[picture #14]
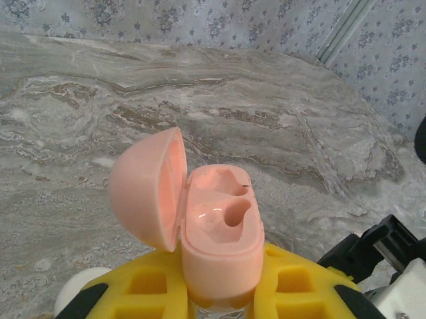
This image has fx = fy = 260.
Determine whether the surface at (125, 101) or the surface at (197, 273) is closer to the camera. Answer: I'd say the surface at (197, 273).
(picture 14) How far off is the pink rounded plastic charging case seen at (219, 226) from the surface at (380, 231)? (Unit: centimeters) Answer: Approximately 18.8 centimeters.
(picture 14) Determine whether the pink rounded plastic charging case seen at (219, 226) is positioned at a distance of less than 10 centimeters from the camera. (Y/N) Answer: Y.
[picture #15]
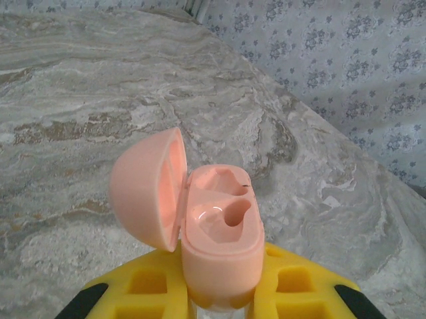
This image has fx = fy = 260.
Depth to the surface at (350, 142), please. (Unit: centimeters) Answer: That's 54.1 centimeters.
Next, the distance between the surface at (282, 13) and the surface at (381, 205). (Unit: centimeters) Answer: Somewhere around 45.8 centimeters.
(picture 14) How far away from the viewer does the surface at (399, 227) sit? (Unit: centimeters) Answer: Looks like 21.5 centimeters.
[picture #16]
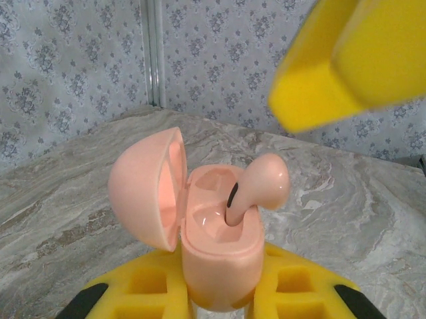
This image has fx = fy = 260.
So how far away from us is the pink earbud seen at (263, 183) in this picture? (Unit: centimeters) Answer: About 6.3 centimeters from the camera.
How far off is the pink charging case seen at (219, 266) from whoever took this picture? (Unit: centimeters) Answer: I'd estimate 5.6 centimeters.
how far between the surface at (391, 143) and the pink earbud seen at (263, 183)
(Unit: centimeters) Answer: Around 69.1 centimeters.
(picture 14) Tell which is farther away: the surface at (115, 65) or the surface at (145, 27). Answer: The surface at (145, 27), by depth.
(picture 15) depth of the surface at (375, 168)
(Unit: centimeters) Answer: The camera is 51.9 centimeters from the surface at (375, 168).
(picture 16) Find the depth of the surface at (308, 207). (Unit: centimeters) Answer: I'd estimate 42.2 centimeters.
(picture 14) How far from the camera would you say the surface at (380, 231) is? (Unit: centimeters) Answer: That's 20.1 centimeters.
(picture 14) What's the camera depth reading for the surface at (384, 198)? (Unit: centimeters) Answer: I'd estimate 42.2 centimeters.
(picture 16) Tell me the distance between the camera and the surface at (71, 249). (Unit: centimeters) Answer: It's about 32.7 centimeters away.
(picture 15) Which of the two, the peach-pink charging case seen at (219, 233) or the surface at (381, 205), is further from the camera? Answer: the surface at (381, 205)
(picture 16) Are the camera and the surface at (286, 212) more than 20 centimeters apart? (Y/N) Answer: Y.
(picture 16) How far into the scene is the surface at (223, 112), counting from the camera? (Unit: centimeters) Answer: Depth: 76.7 centimeters.
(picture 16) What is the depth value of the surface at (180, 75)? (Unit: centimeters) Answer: Approximately 76.8 centimeters.
